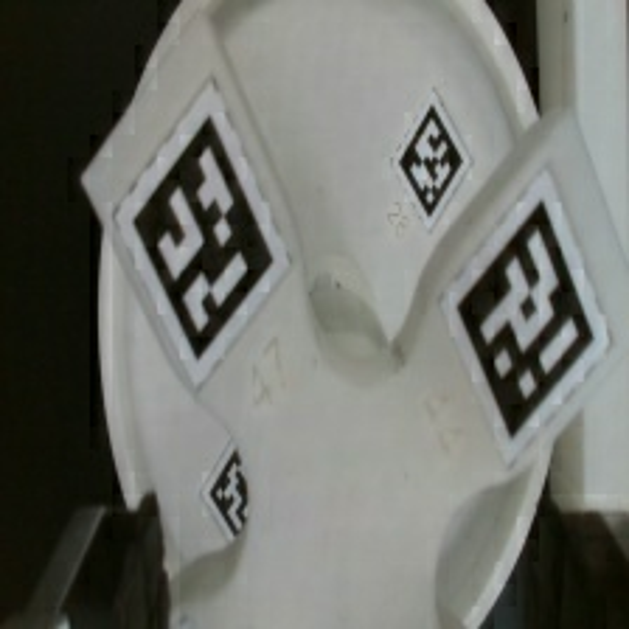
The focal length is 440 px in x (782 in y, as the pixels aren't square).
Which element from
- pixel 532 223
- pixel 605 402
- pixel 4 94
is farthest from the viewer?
pixel 4 94

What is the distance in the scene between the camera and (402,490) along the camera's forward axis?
0.291ft

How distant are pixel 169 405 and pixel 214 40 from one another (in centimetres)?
15.0

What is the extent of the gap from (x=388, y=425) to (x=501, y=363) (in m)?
0.02

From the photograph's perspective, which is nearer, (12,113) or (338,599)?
(338,599)

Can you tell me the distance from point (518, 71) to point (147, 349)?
0.568ft

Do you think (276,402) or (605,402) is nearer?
(276,402)

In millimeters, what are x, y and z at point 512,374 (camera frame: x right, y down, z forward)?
(38, 7, 87)

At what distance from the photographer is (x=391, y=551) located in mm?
90

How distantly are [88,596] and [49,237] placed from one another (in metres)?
0.17

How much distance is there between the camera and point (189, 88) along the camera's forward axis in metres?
0.08

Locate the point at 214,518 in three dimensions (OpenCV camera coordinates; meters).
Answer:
(-0.051, 0.057, 0.215)

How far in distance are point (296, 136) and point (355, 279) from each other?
1.76 inches

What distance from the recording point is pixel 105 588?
66 mm

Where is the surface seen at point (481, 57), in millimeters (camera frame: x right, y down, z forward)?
(67, -58, 184)

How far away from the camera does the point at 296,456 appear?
0.09 meters

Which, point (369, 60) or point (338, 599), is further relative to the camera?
point (369, 60)

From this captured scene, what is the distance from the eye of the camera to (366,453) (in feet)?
0.29

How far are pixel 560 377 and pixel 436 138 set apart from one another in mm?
120

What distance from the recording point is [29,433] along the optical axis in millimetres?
214

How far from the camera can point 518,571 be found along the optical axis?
215 mm

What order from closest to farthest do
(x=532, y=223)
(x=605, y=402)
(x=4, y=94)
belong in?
(x=532, y=223) → (x=605, y=402) → (x=4, y=94)

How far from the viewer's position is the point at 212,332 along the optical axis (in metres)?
0.09
